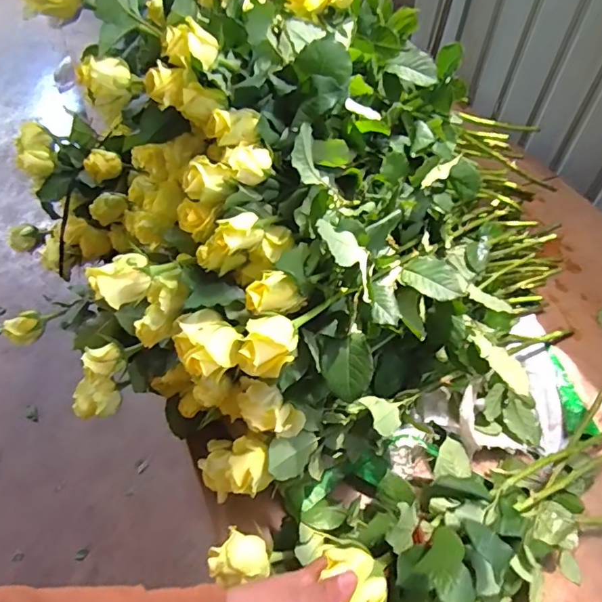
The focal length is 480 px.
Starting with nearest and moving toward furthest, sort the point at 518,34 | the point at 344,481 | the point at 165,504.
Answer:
the point at 344,481
the point at 518,34
the point at 165,504

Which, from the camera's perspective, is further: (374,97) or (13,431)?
(13,431)

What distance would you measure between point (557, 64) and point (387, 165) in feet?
2.70

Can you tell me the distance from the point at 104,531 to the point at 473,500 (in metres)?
1.17

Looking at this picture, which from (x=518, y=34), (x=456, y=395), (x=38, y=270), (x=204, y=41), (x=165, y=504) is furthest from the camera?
(x=38, y=270)

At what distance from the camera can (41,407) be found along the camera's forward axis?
1407 mm

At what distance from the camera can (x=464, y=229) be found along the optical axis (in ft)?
2.28

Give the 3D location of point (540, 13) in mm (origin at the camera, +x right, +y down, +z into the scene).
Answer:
(547, -659, 1116)

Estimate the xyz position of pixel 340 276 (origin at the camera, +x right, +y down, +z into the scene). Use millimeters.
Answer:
(40, -26, 499)

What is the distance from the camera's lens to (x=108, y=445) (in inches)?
54.21

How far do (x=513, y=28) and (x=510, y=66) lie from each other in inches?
3.40

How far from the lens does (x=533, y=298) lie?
2.562 ft

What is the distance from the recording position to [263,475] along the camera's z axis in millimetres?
503

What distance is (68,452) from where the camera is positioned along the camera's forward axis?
4.484 feet

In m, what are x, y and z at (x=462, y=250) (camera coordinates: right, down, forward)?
(0.212, -0.068, 0.654)

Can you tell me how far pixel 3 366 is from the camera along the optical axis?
4.954ft

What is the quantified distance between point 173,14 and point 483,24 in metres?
1.11

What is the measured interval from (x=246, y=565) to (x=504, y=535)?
0.781 feet

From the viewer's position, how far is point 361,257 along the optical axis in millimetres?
463

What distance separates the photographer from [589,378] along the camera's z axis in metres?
0.75

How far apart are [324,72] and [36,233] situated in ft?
1.94

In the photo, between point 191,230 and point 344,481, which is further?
point 344,481

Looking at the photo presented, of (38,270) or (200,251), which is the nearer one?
(200,251)
